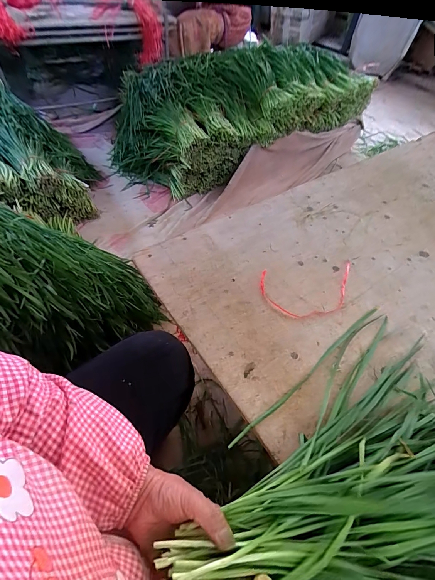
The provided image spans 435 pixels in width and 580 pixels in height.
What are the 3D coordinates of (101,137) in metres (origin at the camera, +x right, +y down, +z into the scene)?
(-0.584, -0.766, 1.424)

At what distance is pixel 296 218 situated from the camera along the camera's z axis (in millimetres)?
626

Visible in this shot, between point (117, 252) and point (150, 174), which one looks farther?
point (150, 174)

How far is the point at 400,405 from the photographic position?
400mm

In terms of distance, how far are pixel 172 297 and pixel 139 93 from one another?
3.640 ft

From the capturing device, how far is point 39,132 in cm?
107.0

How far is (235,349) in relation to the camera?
43.7 cm

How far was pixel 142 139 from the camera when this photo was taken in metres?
1.220

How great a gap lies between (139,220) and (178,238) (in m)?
0.641

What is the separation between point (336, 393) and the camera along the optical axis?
0.406m

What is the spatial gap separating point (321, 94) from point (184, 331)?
48.21 inches

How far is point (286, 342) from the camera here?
45.0cm

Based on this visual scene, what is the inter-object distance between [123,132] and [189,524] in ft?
4.695

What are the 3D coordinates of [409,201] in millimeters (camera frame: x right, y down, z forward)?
(474, -217, 699)

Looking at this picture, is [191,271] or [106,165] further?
[106,165]

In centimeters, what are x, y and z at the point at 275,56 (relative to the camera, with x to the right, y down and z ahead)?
(24.7, -99.7, 120.9)

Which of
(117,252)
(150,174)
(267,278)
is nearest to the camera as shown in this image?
(267,278)

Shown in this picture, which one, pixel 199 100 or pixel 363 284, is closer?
pixel 363 284

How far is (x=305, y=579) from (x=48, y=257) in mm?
668

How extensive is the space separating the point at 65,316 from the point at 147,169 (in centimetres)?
83.8

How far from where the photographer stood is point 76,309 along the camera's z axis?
0.624m

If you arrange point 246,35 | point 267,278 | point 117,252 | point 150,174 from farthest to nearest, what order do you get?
point 246,35 → point 150,174 → point 117,252 → point 267,278

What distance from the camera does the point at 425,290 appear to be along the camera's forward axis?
1.787 ft
